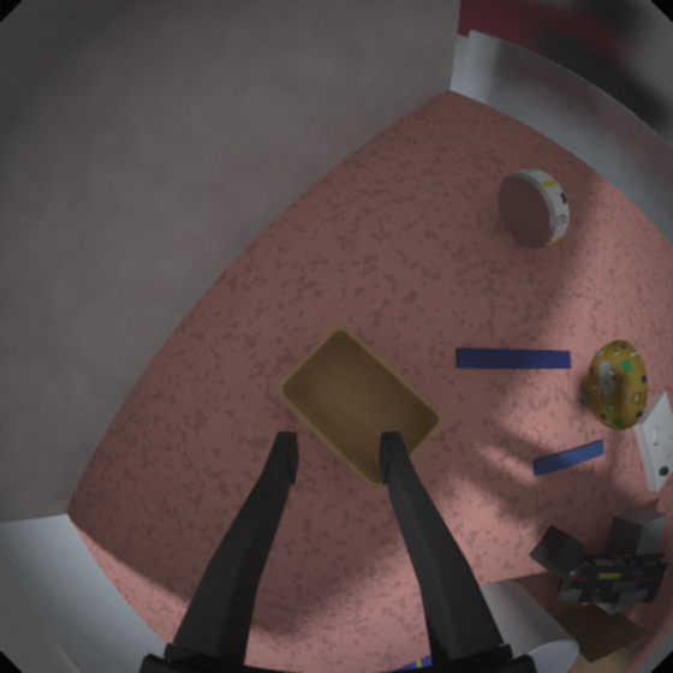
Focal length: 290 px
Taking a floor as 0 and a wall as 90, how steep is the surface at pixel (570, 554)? Roughly 0 degrees
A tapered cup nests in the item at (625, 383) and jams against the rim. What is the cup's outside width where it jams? Roughly 8.6 cm
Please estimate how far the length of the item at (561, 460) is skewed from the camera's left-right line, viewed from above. Roughly 2 degrees
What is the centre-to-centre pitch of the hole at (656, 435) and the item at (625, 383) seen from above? Roughly 12.0 cm
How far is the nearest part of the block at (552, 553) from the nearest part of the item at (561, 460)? Roughly 6.1 cm
